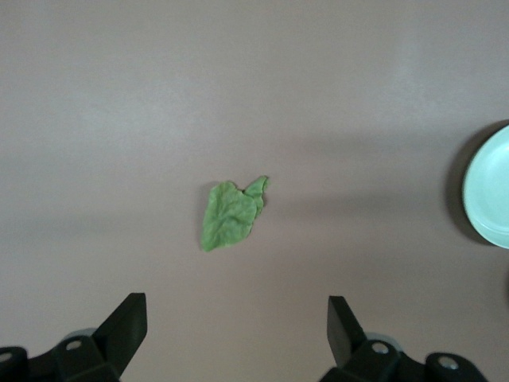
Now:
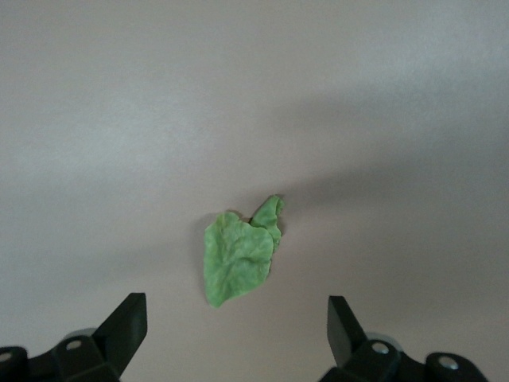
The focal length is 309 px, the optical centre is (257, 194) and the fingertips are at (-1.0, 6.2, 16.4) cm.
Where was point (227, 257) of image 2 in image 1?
[222, 213]
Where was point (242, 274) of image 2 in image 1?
[230, 230]
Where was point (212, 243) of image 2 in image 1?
[214, 200]
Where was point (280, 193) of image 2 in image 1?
[267, 175]
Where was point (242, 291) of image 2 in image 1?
[227, 244]
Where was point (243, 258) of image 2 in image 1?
[233, 217]
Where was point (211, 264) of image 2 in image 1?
[210, 216]
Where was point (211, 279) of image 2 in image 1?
[207, 228]
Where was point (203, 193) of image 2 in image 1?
[212, 165]
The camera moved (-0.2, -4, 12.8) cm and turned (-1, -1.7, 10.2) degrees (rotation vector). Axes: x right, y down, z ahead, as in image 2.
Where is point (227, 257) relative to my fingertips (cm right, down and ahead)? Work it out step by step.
In image 1: (222, 213)
Lens distortion: small
Corrected for the turn = (222, 213) rotated by (1, 1.7, -10.2) degrees = (235, 213)
Parallax in y = 213 - 257 = -44 px
Pixels from centre = 213 - 194 = 19 px
Depth = (focal length · move down - pixels from centre · move ahead) / parallax = (309 · (-4) - 19 · 12.8) / (-44) = (-1236 - 243.2) / (-44) = -1479.2 / (-44) = 33.6 cm
Right of the camera = (x - centre x) · depth / focal length = (227 - 257) · 33.6 / 309 = -3.3 cm
Down from the camera = (y - centre y) · depth / focal length = (257 - 194) · 33.6 / 309 = 6.9 cm
From the fingertips = (right, down, depth) - fingertips = (-3.3, 6.9, 33.6) - (-1.0, 6.2, 16.4) = (-2.3, 0.7, 17.2) cm
Would closing now pinch that exact spot? no
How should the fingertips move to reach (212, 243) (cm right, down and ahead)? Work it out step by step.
In image 1: (214, 200)
Lens distortion: small
Corrected for the turn = (214, 200) rotated by (1, 1.7, -10.2) degrees = (225, 201)
Parallax in y = 201 - 243 = -42 px
Pixels from centre = 201 - 194 = 7 px
Depth = (focal length · move down - pixels from centre · move ahead) / parallax = (309 · (-4) - 7 · 12.8) / (-42) = (-1236 - 89.6) / (-42) = -1325.6 / (-42) = 31.6 cm
Right of the camera = (x - centre x) · depth / focal length = (212 - 257) · 31.6 / 309 = -4.6 cm
Down from the camera = (y - centre y) · depth / focal length = (243 - 194) · 31.6 / 309 = 5.0 cm
From the fingertips = (right, down, depth) - fingertips = (-4.6, 5.0, 31.6) - (-1.0, 6.2, 16.4) = (-3.6, -1.2, 15.2) cm
Would closing now pinch that exact spot? no
